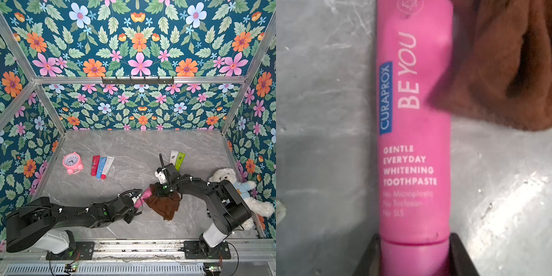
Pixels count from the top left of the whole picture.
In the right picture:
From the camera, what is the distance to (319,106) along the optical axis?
0.110 meters

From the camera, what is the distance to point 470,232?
0.105 meters

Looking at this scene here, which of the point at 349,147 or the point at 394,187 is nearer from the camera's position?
the point at 394,187

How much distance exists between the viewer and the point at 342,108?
111mm

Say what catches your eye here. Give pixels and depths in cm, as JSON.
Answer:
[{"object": "toothpaste tube", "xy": [414, 137], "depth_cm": 8.7}]

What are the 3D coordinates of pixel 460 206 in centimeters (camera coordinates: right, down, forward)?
(2.3, 3.1, 10.6)

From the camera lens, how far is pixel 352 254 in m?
0.102

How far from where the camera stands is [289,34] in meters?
0.115

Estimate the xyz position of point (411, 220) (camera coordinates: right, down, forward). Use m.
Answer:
(-0.001, 0.029, 0.083)

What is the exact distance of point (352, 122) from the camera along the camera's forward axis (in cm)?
11.0

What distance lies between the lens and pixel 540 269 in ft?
0.340

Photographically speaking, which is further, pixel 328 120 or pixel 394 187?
pixel 328 120

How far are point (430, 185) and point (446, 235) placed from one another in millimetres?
21

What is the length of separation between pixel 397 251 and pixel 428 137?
1.68 inches

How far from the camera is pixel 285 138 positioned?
0.108 m

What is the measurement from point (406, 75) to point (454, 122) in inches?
1.47

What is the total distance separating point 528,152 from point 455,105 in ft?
0.163

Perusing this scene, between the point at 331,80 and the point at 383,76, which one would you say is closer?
the point at 383,76
